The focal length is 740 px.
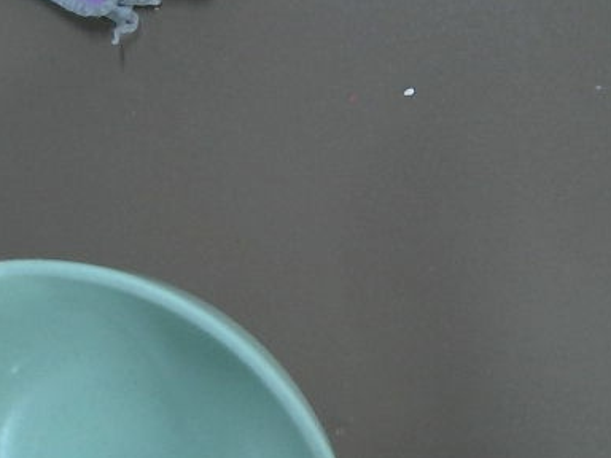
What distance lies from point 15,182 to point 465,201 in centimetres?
17.0

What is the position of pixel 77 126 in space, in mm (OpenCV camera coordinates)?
(-87, -39, 276)

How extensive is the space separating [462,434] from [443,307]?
44 millimetres

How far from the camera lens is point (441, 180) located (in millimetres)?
256

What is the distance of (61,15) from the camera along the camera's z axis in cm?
27.4

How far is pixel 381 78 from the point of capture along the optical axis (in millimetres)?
257

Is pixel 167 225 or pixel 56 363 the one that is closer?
pixel 56 363

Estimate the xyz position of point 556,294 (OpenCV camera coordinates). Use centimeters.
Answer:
(8.5, 2.2, 25.2)

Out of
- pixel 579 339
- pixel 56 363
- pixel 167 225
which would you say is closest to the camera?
pixel 56 363

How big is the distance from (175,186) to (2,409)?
10.2 cm

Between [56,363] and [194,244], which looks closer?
[56,363]

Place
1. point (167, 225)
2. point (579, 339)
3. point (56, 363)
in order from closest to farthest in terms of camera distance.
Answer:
point (56, 363), point (579, 339), point (167, 225)

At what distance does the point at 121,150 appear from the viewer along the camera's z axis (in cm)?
27.4

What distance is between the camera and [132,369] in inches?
7.83

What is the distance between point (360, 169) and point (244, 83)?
0.053 m

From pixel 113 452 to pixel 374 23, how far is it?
162 mm

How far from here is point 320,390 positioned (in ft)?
0.877

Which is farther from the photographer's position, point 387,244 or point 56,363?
point 387,244

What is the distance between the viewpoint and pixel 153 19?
0.268 metres

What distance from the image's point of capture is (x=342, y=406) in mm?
266

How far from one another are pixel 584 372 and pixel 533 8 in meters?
0.124

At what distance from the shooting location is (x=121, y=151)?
274 millimetres

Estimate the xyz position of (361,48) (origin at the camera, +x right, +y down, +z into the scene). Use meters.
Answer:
(0.020, -0.064, 0.257)
